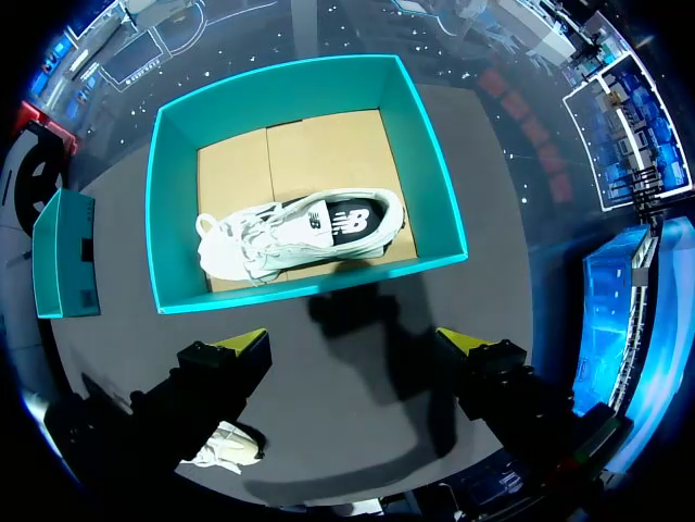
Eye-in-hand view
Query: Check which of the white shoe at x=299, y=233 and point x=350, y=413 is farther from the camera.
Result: point x=350, y=413
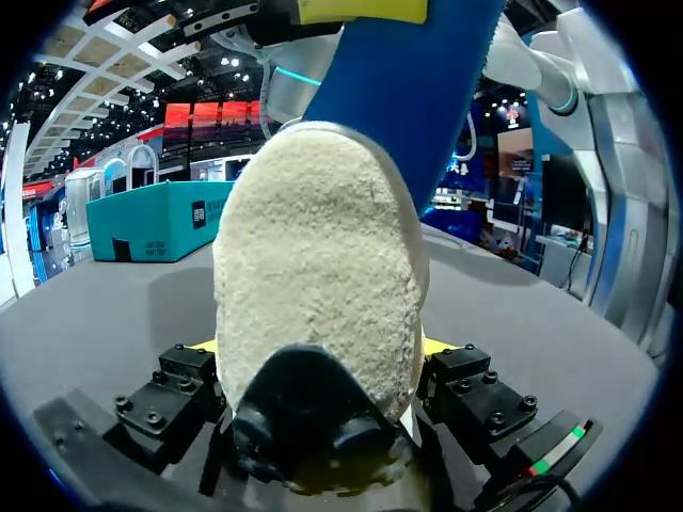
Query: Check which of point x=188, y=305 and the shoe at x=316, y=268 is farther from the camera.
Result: point x=188, y=305
